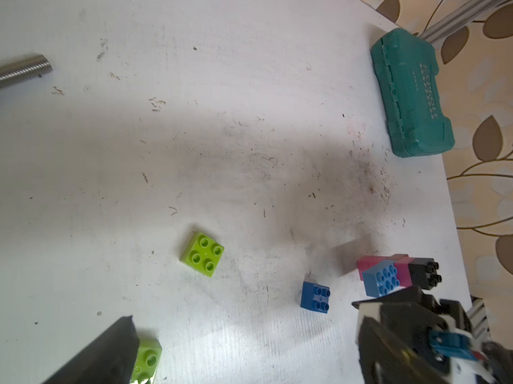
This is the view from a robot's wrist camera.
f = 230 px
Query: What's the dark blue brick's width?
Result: 3.7cm
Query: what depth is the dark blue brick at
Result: 28.9cm
